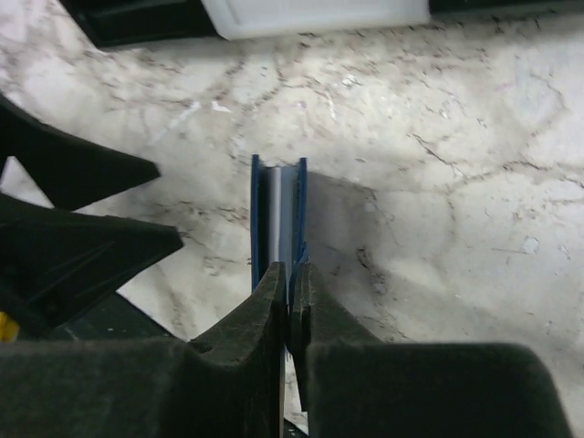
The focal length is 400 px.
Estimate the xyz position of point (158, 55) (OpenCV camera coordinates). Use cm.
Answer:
(-10.2, -12.5, 30.8)

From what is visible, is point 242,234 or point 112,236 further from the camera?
point 242,234

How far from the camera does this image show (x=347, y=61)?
0.226m

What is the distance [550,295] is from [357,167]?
0.116 meters

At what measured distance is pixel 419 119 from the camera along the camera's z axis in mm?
206

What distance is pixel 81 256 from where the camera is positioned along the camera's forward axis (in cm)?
20.9

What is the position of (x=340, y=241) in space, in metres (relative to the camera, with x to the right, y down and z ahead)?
(0.029, 0.013, 0.233)

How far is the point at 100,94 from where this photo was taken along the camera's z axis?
0.347 m

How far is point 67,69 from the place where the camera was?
37.0 cm

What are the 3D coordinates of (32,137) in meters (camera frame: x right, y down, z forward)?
(-0.167, -0.052, 0.262)

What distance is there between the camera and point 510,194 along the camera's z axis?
184mm

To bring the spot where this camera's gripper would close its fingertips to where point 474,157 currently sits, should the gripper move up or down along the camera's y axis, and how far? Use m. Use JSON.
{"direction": "up", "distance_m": 0.050}

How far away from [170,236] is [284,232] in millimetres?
82

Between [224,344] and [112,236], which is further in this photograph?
[112,236]

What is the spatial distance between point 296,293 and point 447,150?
130mm

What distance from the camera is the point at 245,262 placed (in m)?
0.272

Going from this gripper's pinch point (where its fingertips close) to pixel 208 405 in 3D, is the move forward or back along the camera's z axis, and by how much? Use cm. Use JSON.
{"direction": "back", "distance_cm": 10.7}

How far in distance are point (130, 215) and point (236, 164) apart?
0.392ft

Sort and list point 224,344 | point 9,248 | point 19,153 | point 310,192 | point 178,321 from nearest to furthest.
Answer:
1. point 224,344
2. point 9,248
3. point 310,192
4. point 19,153
5. point 178,321

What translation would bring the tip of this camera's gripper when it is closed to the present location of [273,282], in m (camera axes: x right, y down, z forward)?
(-0.007, 0.000, -0.030)

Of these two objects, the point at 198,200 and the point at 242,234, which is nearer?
the point at 242,234

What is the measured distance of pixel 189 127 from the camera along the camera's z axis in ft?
0.962

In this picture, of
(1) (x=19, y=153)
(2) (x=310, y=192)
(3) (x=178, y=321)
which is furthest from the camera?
(3) (x=178, y=321)

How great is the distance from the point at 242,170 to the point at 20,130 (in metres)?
0.140

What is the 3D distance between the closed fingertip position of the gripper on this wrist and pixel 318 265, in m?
0.094

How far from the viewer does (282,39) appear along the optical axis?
24.8cm
